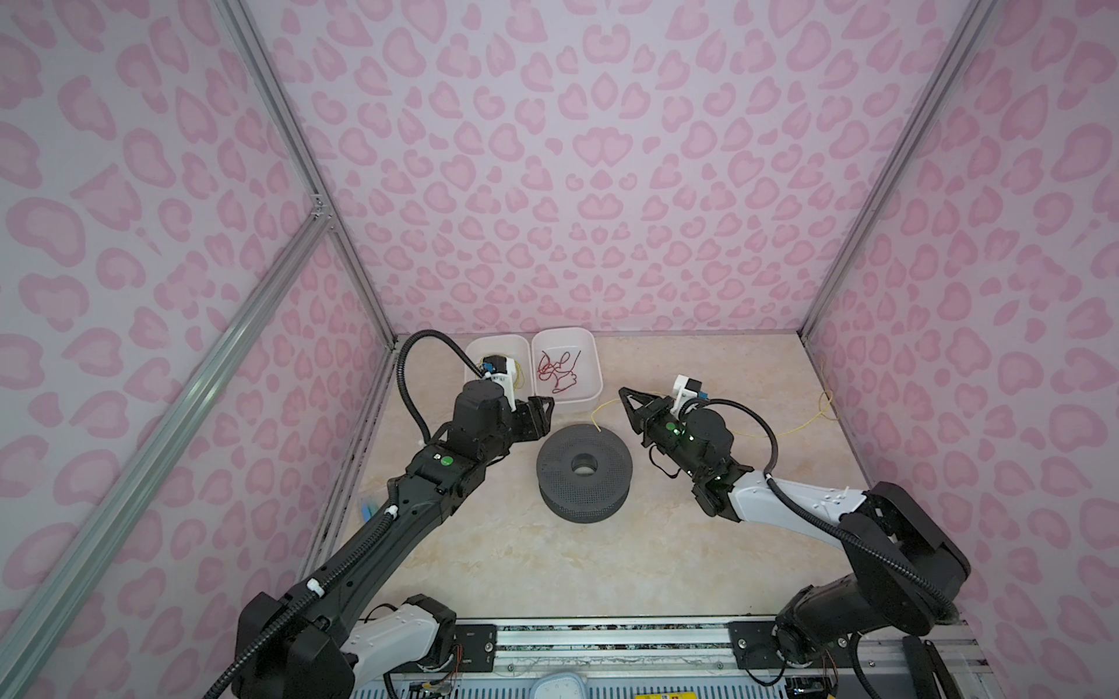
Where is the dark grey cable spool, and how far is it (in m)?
(591, 491), 0.863 m
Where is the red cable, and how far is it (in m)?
(546, 368), 1.144 m
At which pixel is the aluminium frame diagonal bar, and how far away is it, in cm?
(206, 382), 62.8 cm
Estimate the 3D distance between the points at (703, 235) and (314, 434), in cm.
98.7
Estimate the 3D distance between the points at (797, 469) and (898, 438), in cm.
21.7
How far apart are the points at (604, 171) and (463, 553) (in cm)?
83.7
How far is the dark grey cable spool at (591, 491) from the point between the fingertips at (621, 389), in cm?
21.5
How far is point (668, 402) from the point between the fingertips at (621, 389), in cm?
11.3
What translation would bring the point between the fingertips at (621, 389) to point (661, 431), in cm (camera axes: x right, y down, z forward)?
5.7, 6.7, -8.6
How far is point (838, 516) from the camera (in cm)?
48.6
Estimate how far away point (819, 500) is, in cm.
52.2
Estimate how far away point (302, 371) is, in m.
0.905
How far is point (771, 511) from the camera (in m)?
0.586
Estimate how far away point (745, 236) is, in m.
1.036
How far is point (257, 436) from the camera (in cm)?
78.0
